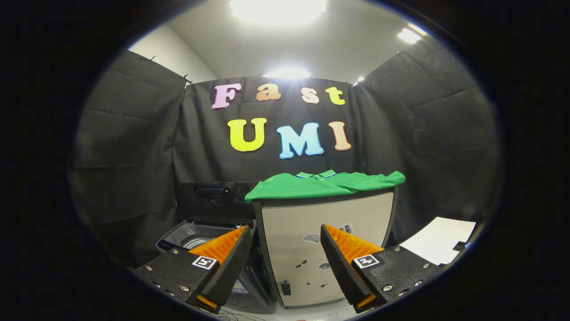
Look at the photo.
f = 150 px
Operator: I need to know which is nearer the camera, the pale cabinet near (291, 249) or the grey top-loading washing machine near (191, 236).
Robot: pale cabinet
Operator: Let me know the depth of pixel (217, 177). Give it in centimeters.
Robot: 100.5
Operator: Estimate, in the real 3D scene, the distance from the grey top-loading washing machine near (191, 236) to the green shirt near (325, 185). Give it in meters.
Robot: 0.629
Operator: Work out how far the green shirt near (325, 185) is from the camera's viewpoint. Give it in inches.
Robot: 14.7
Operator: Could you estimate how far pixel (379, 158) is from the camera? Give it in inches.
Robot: 40.1
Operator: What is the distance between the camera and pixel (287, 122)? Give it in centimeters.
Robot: 117.2
